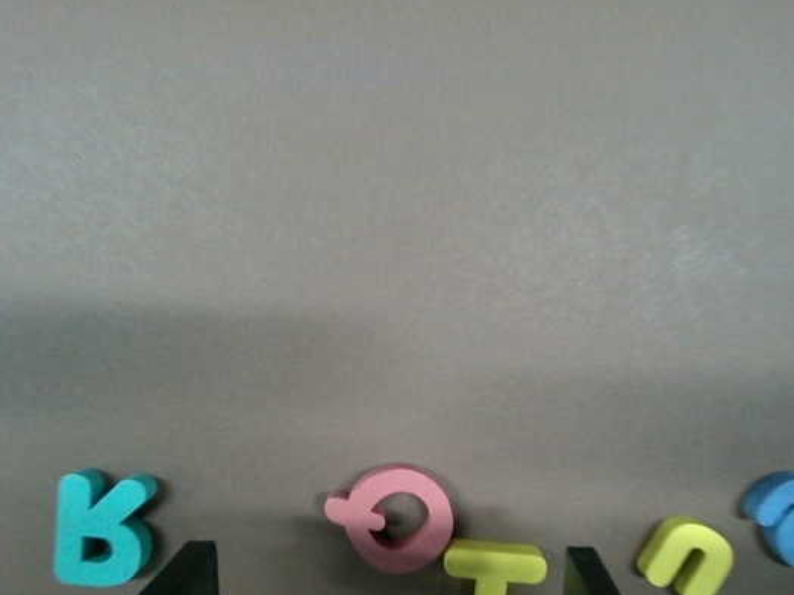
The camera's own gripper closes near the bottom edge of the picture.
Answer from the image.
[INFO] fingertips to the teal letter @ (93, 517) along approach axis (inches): 0.3
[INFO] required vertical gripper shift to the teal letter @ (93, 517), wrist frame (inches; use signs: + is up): +0.5
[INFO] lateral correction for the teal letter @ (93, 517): left
